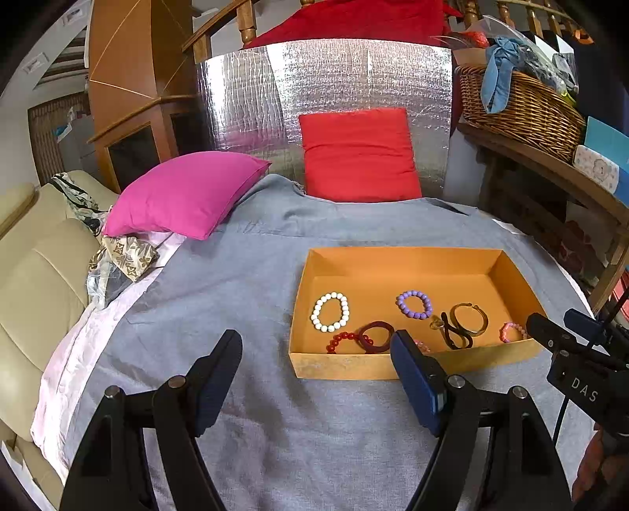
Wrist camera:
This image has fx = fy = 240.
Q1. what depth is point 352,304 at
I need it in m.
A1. The camera is 0.370 m from point 352,304.

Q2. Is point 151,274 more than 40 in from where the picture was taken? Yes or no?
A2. no

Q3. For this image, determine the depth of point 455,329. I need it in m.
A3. Point 455,329 sits about 0.297 m away.

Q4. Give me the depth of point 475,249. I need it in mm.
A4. Somewhere near 355 mm.

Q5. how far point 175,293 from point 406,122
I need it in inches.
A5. Looks like 36.8 in.

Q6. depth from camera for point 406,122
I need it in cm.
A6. The camera is 74.8 cm from point 406,122.

